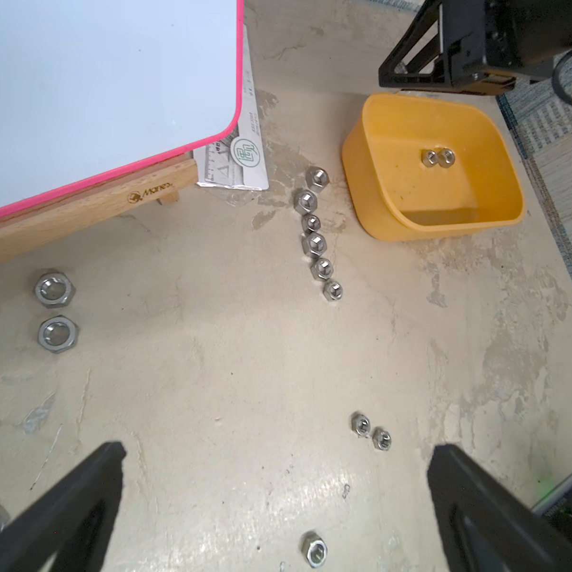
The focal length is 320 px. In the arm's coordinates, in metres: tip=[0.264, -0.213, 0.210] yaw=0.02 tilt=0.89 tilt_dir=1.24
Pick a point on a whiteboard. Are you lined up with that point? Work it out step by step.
Whiteboard: at (5, 102)
Spot straight below the gripper: (195, 424)
Offset right in the picture ~ -0.129 m
Offset up in the picture ~ 0.159 m
Picture right, in the arm's axes = (cos(yaw), sin(yaw)) = (cos(0.02), sin(0.02)) = (1.000, 0.020)
Picture up, in the arm's axes = (-sin(yaw), cos(yaw)) = (-0.020, 1.000)
Move = offset right * picture right + offset up * picture up = -0.129 * (1.000, 0.020) + 0.159 * (-0.020, 1.000) = (-0.132, 0.156) m
Goal = tip + move = (0.264, -0.213) + (-0.132, 0.156) = (0.132, -0.057) m
Distance to move = sqrt((-0.132)**2 + 0.156**2) = 0.204 m
Lined up (within 0.02 m)? 0.204 >= 0.02, so no
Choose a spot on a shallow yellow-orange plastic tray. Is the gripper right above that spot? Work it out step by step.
Shallow yellow-orange plastic tray: at (415, 201)
Spot straight below the gripper: (195, 424)
Offset right in the picture ~ 0.263 m
Offset up in the picture ~ 0.251 m
Picture right, in the arm's axes = (cos(yaw), sin(yaw)) = (cos(0.02), sin(0.02)) = (1.000, 0.020)
Picture up, in the arm's axes = (-sin(yaw), cos(yaw)) = (-0.020, 1.000)
Move = offset right * picture right + offset up * picture up = 0.263 * (1.000, 0.020) + 0.251 * (-0.020, 1.000) = (0.258, 0.256) m
Goal = tip + move = (0.264, -0.213) + (0.258, 0.256) = (0.522, 0.043) m
Distance to move = sqrt(0.258**2 + 0.256**2) = 0.363 m
Lined up (within 0.02 m)? 0.363 >= 0.02, so no
